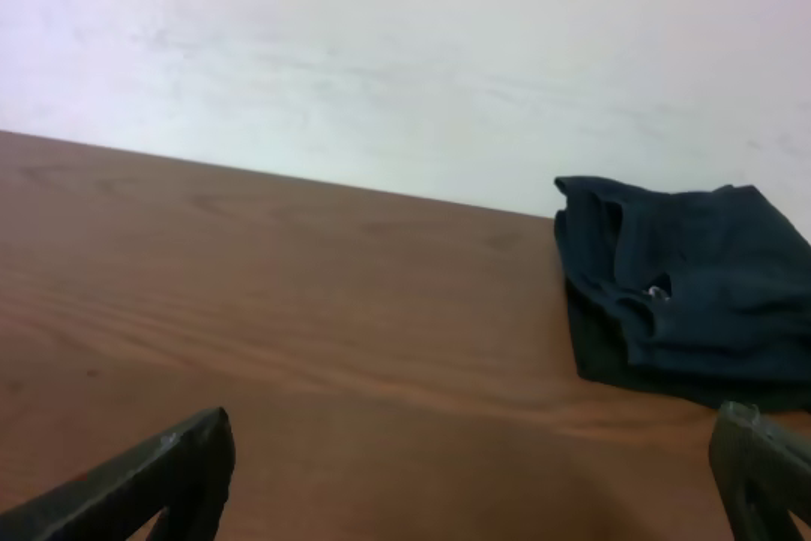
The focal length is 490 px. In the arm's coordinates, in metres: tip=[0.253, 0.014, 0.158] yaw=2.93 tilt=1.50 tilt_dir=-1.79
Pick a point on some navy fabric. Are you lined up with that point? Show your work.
Navy fabric: at (717, 317)
Going straight down, the gripper lands: below the image
Offset right in the image ≈ 0.187 m
Offset up in the image ≈ 0.217 m
Image right, in the arm's axes = (cos(yaw), sin(yaw)) = (cos(2.93), sin(2.93)) = (-0.978, 0.210)
Image up, in the arm's axes = (-sin(yaw), cos(yaw)) = (-0.210, -0.978)
Move = offset right · image right + offset up · image up = 0.187 · (-0.978, 0.210) + 0.217 · (-0.210, -0.978) = (-0.228, -0.173) m
Target = tip + move = (0.253, 0.014) + (-0.228, -0.173) = (0.025, -0.159) m
Length of the move = √((-0.228)² + (-0.173)²) = 0.286 m
Lined up (within 0.02 m)? 0.286 ≥ 0.02, so no
